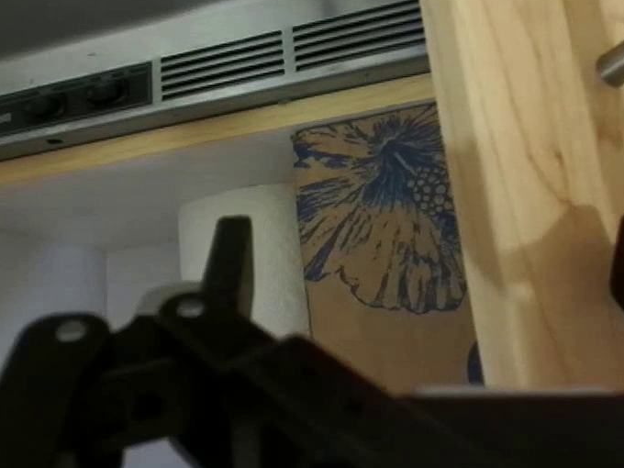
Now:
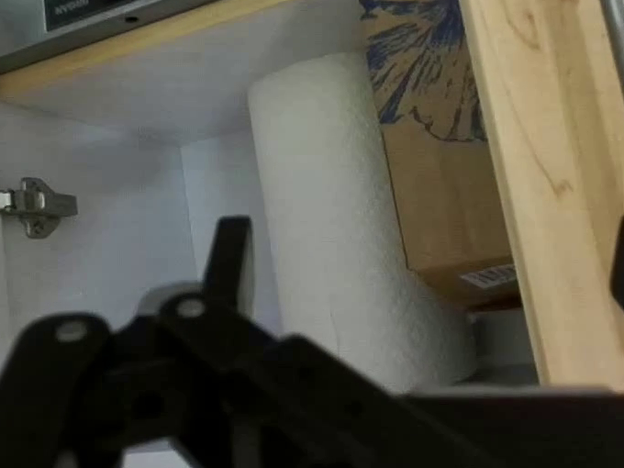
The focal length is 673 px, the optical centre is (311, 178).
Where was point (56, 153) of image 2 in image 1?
out of view
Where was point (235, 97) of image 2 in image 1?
[163, 216]
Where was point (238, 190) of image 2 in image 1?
hidden
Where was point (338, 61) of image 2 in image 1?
[271, 194]
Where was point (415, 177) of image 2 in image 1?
[336, 342]
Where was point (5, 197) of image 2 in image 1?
out of view
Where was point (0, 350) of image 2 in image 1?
out of view
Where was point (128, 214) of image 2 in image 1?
hidden
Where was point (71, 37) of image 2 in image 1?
out of view
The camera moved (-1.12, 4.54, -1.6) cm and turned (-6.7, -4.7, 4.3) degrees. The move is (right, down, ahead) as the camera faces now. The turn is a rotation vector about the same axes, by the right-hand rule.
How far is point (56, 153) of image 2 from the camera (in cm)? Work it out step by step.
Same point in image 1: out of view, so can't triangulate
Depth by eye ≈ 57.6 cm
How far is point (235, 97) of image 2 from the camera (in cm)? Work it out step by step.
Same point in image 1: (163, 216)
Lens distortion: small
With the camera's turn undone = (163, 216) rotated by (6.7, 4.7, -4.3) degrees = (220, 146)
Shift in y = 146 - 97 = 49 px
Pixels from centre = 146 - 178 = -32 px
Depth = (focal length · move down - pixels from centre · move ahead) / shift = (673 · 4.54 - (-32) · (-1.6)) / 49 = (3055.42 - 51.2) / 49 = 3004.22 / 49 = 61.3 cm
